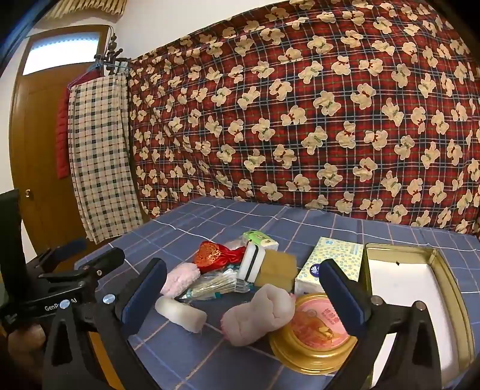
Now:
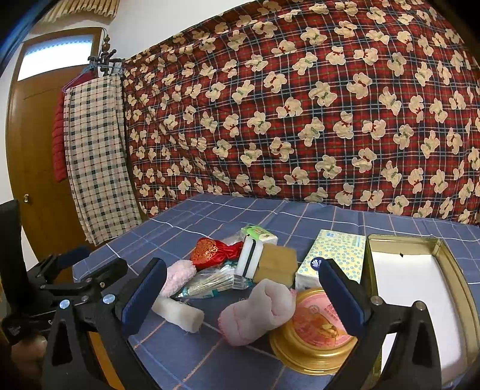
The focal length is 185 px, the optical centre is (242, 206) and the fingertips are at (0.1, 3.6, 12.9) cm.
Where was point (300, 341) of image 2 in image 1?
[298, 342]
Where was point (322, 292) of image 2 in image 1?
[320, 297]
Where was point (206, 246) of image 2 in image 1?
[209, 250]
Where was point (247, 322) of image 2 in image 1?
[249, 324]
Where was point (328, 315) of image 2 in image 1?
[325, 319]
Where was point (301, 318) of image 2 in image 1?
[299, 321]
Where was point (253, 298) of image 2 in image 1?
[255, 301]
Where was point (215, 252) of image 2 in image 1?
[218, 256]
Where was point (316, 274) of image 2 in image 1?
[315, 280]
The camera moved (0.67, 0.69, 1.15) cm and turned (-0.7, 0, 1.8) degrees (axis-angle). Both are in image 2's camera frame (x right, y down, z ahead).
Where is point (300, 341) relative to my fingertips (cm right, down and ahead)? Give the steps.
Match in image 1: (298, 342)
Lens distortion: too large to triangulate
Depth ≈ 13.7 cm
Right of the camera ≈ 5.7 cm
Down from the camera ≈ 13.1 cm
Offset = (right, down, depth) - fingertips = (5.7, 13.1, 13.7) - (0.1, 3.6, 12.9) = (5.6, 9.5, 0.8) cm
Would the fingertips close on that exact spot? no
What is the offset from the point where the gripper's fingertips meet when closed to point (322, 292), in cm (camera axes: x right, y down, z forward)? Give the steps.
Match in image 1: (320, 297)
Lens distortion: too large to triangulate
Depth ≈ 19.0 cm
Right of the camera ≈ 9.6 cm
Down from the camera ≈ 10.4 cm
Offset = (right, down, depth) - fingertips = (9.6, 10.4, 19.0) - (0.1, 3.6, 12.9) = (9.5, 6.8, 6.1) cm
Would the fingertips close on that exact spot? no
